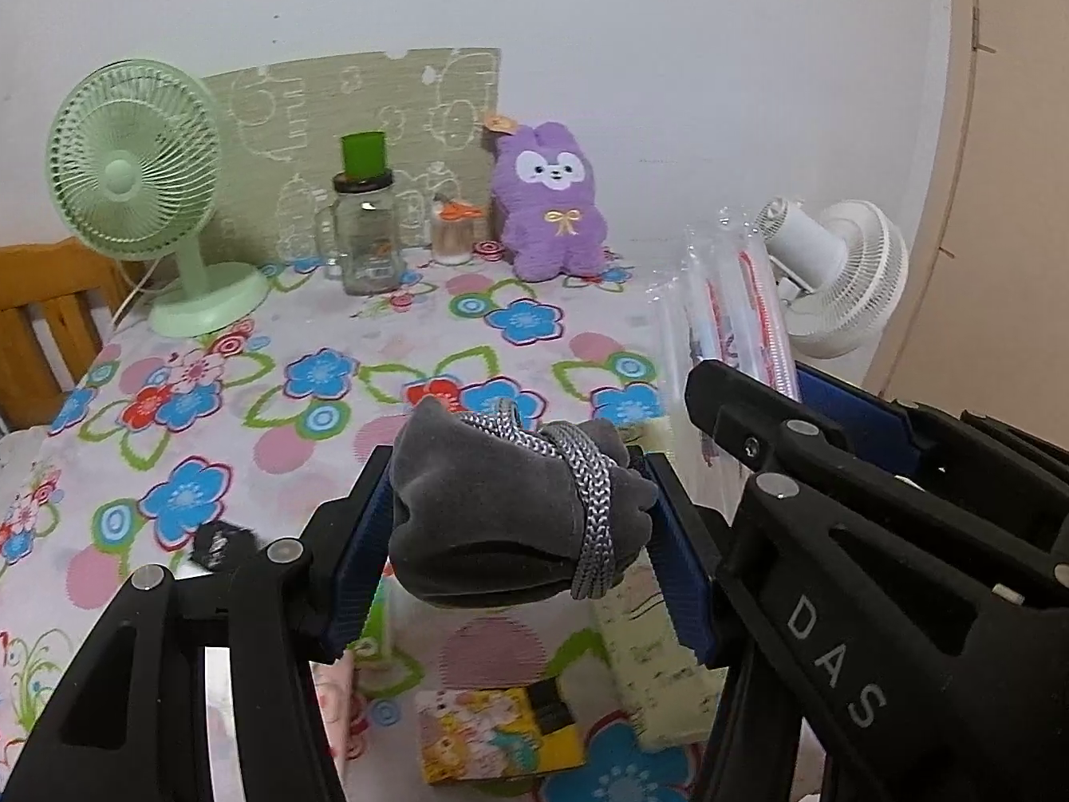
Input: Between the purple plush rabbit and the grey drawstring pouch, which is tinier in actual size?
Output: the grey drawstring pouch
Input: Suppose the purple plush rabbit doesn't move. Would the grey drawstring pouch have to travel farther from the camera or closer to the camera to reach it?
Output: farther
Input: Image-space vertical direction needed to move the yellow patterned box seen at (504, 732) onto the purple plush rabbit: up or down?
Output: up
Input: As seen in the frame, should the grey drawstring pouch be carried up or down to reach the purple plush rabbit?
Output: up
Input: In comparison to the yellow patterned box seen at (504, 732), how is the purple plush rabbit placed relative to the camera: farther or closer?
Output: farther
